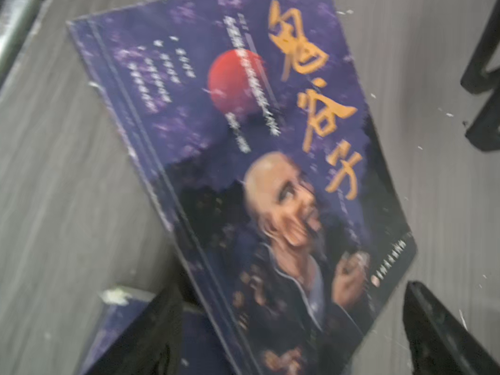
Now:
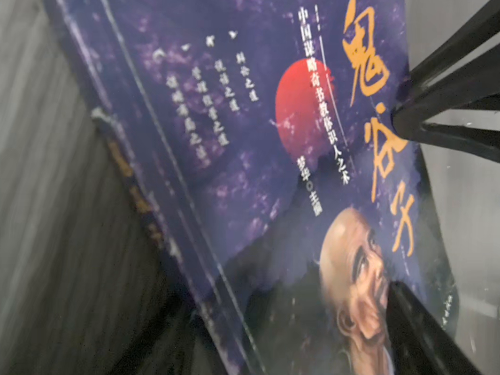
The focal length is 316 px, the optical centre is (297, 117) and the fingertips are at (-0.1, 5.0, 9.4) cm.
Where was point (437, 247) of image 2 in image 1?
[389, 199]
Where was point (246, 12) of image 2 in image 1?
[183, 24]
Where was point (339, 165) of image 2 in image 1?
[267, 121]
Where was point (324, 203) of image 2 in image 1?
[252, 145]
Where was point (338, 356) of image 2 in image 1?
[259, 246]
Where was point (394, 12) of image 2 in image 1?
[321, 9]
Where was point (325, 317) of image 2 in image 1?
[247, 218]
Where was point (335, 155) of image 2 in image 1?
[264, 114]
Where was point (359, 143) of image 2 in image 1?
[291, 108]
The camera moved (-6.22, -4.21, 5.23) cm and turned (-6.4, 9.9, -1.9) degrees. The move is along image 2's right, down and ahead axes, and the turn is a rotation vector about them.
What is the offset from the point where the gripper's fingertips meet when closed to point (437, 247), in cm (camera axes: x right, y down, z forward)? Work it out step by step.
In image 1: (389, 199)
Lens distortion: small
Corrected for the turn = (389, 199) rotated by (6.4, -9.9, 1.9) degrees = (329, 162)
Parallax in x = 329 - 437 = -108 px
Pixels from centre = 329 - 297 = 32 px
Depth = (focal length * move right - pixels from centre * move ahead) / parallax = (316 * (-6.22) - 32 * 5.23) / (-108) = (-1965.52 - 167.36) / (-108) = -2132.88 / (-108) = 19.7 cm
Right of the camera ~ 8.8 cm
Down from the camera ~ 7.7 cm
From the fingertips = (right, down, depth) - fingertips = (8.8, 7.7, 19.7) - (-0.1, 5.0, 9.4) = (8.9, 2.7, 10.3) cm
Would the fingertips close on that exact spot? no
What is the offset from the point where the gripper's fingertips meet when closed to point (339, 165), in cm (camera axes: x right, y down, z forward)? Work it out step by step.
In image 1: (267, 121)
Lens distortion: small
Corrected for the turn = (267, 121) rotated by (6.4, -9.9, 1.9) degrees = (211, 83)
Parallax in x = 211 - 339 = -128 px
Pixels from centre = 211 - 297 = -86 px
Depth = (focal length * move right - pixels from centre * move ahead) / parallax = (316 * (-6.22) - (-86) * 5.23) / (-128) = (-1965.52 - (-449.78)) / (-128) = -1515.74 / (-128) = 11.8 cm
Right of the camera = (x - centre x) * depth / focal length = (339 - 297) * 11.8 / 316 = 1.6 cm
Down from the camera = (y - centre y) * depth / focal length = (165 - 117) * 11.8 / 316 = 1.8 cm
From the fingertips = (right, down, depth) - fingertips = (1.6, 1.8, 11.8) - (-0.1, 5.0, 9.4) = (1.7, -3.2, 2.4) cm
Would the fingertips close on that exact spot? no
